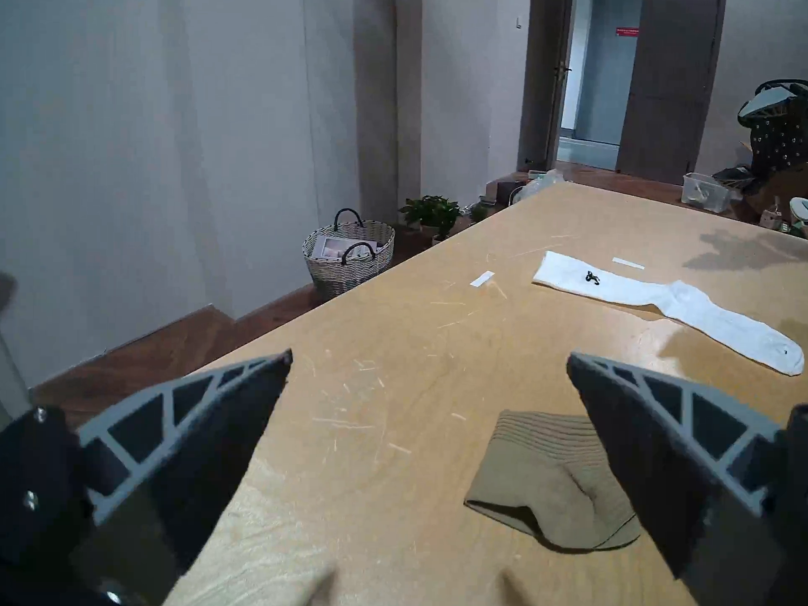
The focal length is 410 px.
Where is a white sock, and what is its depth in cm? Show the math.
Position in the image: (681, 302)
Edge pixels: (544, 258), (802, 353)
Size in the image = √((802 - 544)² + (353 - 258)²) = 275 px
Physical size ≈ 29.7 cm
Depth = focal length × physical size / size in the image = 410 × 29.7 / 275 = 44.3 cm
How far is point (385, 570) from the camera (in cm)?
20.2
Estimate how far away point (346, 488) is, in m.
0.248
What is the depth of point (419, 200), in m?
2.390
